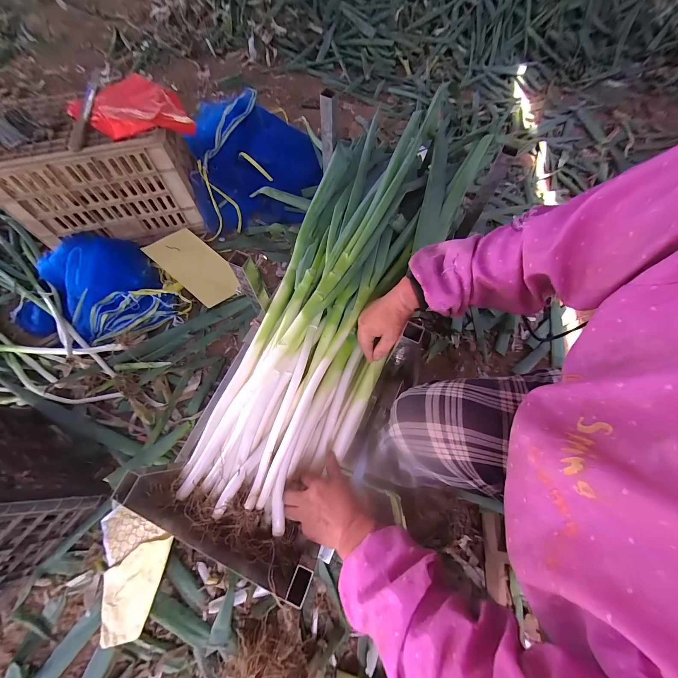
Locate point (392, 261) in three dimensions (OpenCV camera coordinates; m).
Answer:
(0.101, -0.146, 0.544)

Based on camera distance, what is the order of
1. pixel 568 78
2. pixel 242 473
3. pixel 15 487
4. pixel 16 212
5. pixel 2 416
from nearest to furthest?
pixel 242 473 → pixel 15 487 → pixel 2 416 → pixel 16 212 → pixel 568 78

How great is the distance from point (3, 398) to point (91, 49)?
6.367 feet

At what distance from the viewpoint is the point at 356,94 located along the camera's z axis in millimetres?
1451

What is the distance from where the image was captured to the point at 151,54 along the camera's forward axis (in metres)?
1.547

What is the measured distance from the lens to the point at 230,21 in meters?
1.570

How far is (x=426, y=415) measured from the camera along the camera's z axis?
30.2 centimetres

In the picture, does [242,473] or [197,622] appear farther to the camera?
[197,622]

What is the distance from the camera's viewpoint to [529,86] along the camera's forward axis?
1.464 m

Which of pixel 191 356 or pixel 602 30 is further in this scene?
pixel 602 30

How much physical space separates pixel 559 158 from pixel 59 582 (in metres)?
2.024

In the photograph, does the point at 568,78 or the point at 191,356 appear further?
the point at 568,78

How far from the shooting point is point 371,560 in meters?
0.312

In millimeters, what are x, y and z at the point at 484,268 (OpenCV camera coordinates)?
(185, -90, 365)

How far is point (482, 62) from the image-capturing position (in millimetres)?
1515

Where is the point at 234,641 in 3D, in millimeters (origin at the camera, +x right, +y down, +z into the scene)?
(-198, 574, 544)

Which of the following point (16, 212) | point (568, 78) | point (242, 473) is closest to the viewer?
point (242, 473)

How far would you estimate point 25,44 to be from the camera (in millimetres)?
1556

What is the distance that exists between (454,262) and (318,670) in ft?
2.410

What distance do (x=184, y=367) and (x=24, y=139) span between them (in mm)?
696

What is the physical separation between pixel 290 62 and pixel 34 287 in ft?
5.291

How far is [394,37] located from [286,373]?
201.6 cm

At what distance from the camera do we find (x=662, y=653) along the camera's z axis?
123mm
